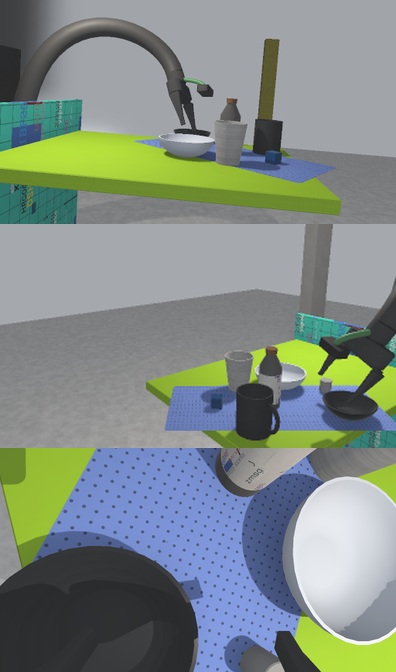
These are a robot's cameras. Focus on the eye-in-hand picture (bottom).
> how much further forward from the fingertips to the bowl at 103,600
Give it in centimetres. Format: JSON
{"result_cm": 3.4}
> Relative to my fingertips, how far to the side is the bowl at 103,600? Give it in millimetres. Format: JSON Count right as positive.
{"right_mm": -66}
